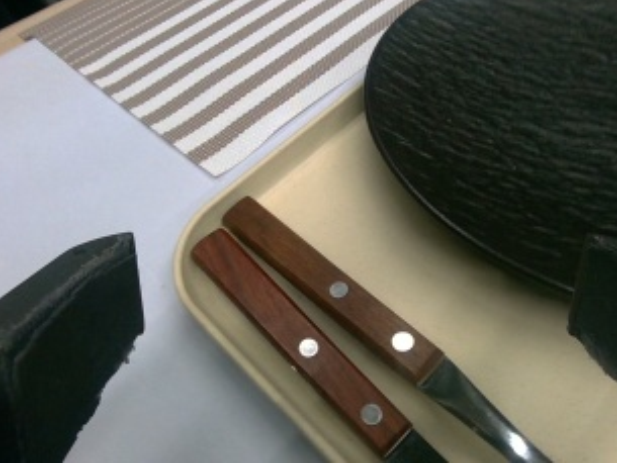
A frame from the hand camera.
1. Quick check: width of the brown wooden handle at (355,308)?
0.013 metres
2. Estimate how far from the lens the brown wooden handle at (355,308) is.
0.140 metres
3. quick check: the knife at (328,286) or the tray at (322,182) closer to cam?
the knife
